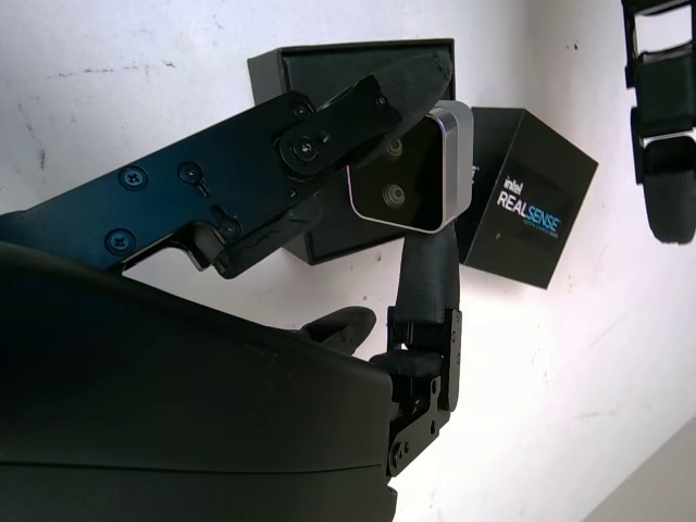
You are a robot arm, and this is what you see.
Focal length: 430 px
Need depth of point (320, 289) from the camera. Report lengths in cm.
The depth is 23.6 cm.
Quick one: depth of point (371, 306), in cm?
That's 25.5 cm.
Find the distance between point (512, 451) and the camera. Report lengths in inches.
Point (512, 451) sits about 16.3 in away.
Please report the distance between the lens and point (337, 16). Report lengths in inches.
Somewhere near 8.1 in.
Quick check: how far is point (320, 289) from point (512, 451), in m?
roughly 0.301 m
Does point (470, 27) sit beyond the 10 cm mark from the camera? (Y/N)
Y
